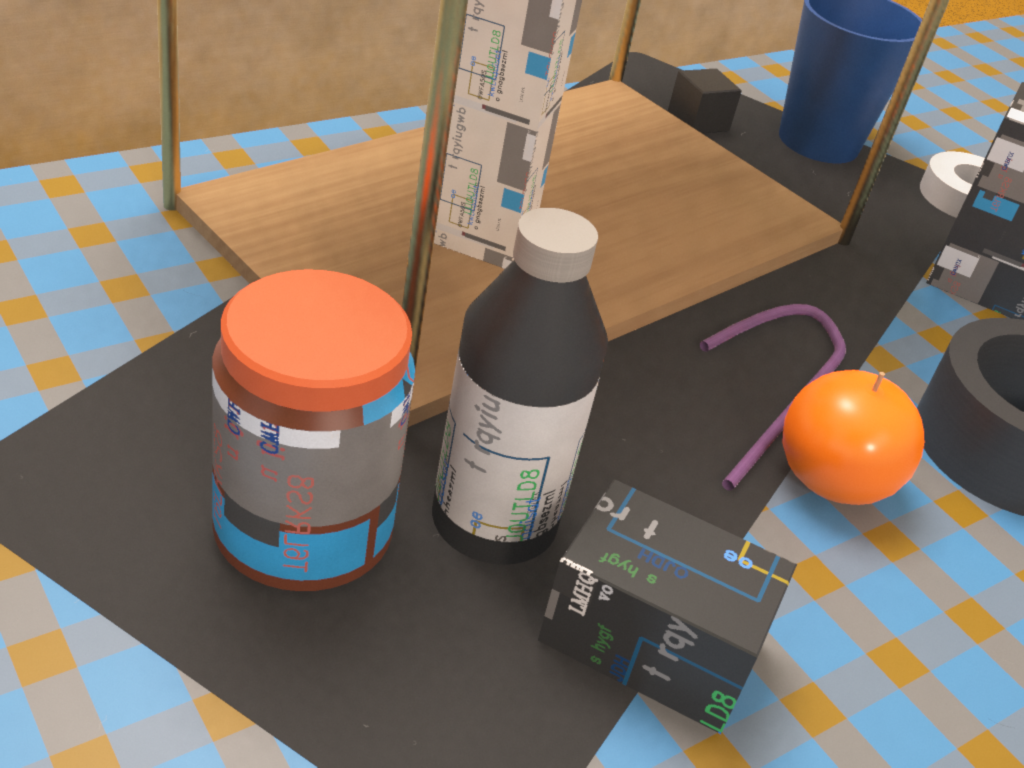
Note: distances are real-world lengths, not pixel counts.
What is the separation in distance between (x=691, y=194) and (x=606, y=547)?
366mm

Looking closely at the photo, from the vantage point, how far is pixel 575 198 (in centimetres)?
74.2

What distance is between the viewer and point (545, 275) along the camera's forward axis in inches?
17.17

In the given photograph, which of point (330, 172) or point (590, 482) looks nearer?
point (590, 482)

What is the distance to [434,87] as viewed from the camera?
17.76 inches

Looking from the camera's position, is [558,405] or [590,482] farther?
[590,482]

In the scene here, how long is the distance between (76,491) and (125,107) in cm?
58.8

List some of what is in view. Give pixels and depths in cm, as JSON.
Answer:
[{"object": "cup", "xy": [843, 74], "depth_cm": 80.7}, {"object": "block", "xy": [704, 100], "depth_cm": 84.0}]

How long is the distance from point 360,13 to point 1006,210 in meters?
0.61

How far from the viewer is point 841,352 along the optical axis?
67.0 cm

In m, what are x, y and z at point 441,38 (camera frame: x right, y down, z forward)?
(-0.026, -0.127, 0.438)

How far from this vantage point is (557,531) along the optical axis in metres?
0.54

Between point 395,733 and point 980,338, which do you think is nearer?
point 395,733

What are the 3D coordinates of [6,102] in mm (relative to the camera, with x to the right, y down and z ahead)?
(-403, -225, 949)

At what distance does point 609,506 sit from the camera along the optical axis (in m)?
0.48

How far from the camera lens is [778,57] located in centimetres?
99.0

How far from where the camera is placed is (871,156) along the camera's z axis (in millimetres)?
733

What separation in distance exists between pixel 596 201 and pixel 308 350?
1.165 ft
